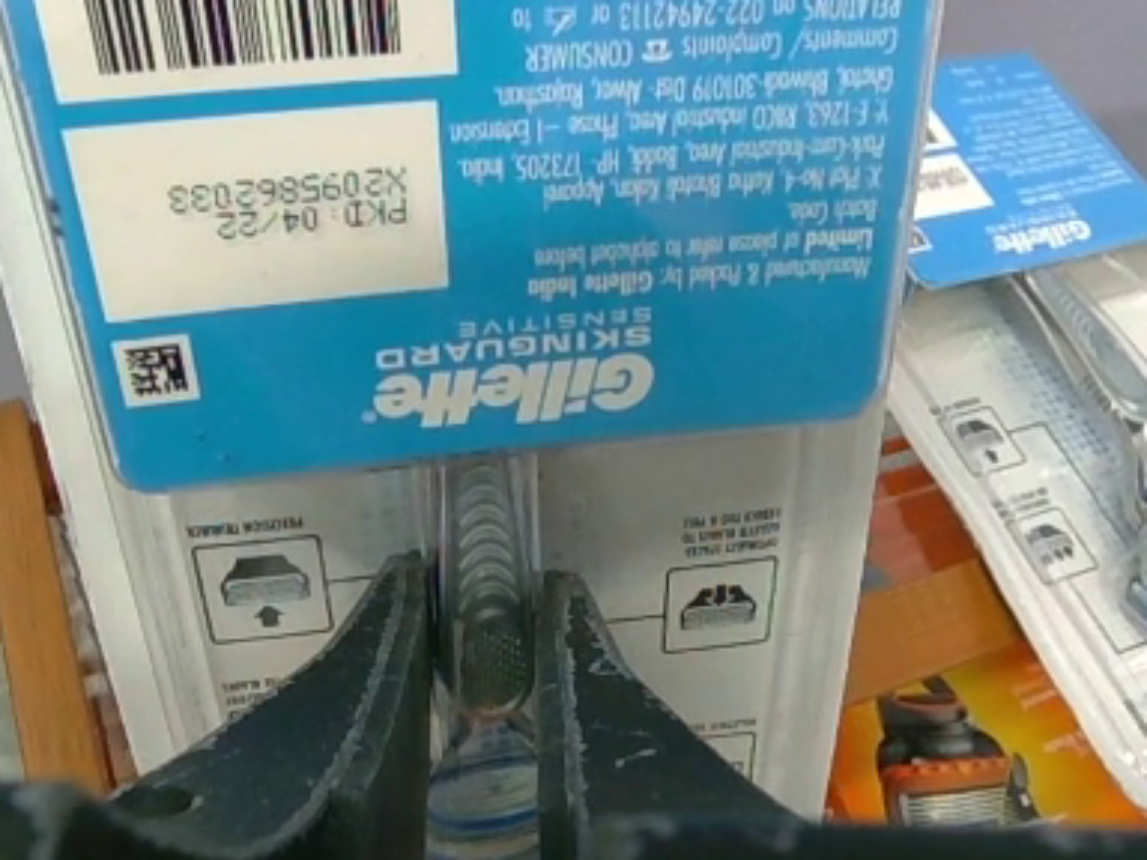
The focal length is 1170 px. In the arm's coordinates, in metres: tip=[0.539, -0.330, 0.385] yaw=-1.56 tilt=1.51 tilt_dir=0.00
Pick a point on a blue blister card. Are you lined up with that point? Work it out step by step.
Blue blister card: at (473, 73)
Spot straight below the gripper: (499, 594)
Error right in the image ≈ -0.014 m
Error up in the image ≈ 0.014 m
Image right, in the arm's axes = (cos(yaw), sin(yaw)) = (cos(-1.56), sin(-1.56)) = (0.011, -1.000)
Image up, in the arm's axes = (-sin(yaw), cos(yaw)) = (1.000, 0.011)
Move = error right × image right + error up × image up = -0.014 × (0.011, -1.000) + 0.014 × (1.000, 0.011) = (0.014, 0.014) m
Goal = tip + move = (0.539, -0.330) + (0.014, 0.014) = (0.553, -0.316) m
Distance to move = √(0.014² + 0.014²) = 0.01980 m
Lined up (within 0.02 m)? 0.01980 < 0.02, so yes
